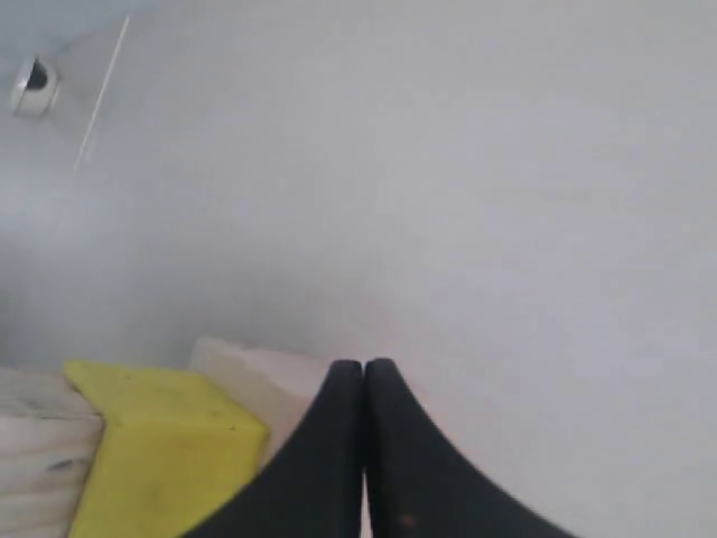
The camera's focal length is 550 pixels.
Determine whether the surface at (495,516) is located at a distance greater than 2 inches from the camera.

yes

Determine whether the surface at (697,47) is located at a distance greater than 20 inches from the camera.

no

Determine whether the surface at (417,378) is located at a distance greater than 4.3 inches from the camera.

yes

Determine whether the surface at (471,59) is located at a distance greater than 8 inches from the camera.

yes

Determine whether the surface at (279,169) is located at a distance greater than 10 inches from the camera.

yes

Determine whether the surface at (39,38) is located at a distance greater than 100 inches from the camera.

no

Is the gap between the camera and the surface at (176,274) smaller than 10 inches?

no

What is the true 3D distance from the surface at (471,59) to the surface at (176,274)?

around 12.2 inches

